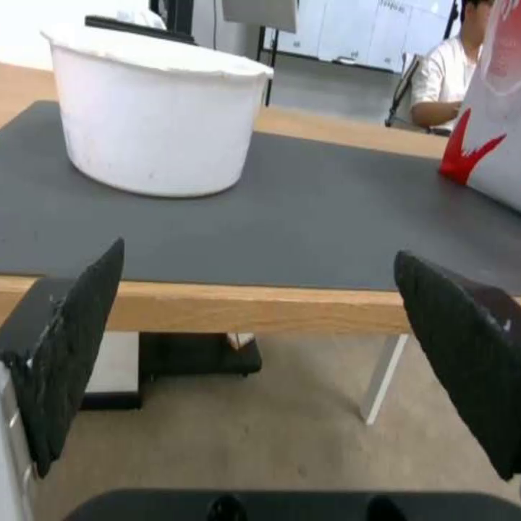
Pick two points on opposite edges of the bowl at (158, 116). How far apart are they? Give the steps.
Actual size ≈ 18.9 cm
Endpoints: (57, 87), (249, 142)
Apparent size = sqrt((249 - 57)^2 + (142 - 87)^2) = 200 px
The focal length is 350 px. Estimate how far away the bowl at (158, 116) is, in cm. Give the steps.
Depth = focal length * actual size / apparent size = 350 * 18.9 / 200 = 33.1 cm
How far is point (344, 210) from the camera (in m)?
0.406
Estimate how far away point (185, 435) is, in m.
1.105
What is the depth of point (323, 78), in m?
3.104
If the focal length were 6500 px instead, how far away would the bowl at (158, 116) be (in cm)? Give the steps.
Depth = focal length * actual size / apparent size = 6500 * 18.9 / 200 = 614.2 cm
